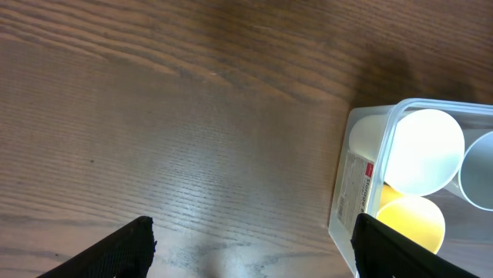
Please estimate how far the container at 473,115 lies ahead of the gripper tips along its pointing axis. Use cm.
14.3
Operator check: the container at 473,115 left or right of TCP?
right
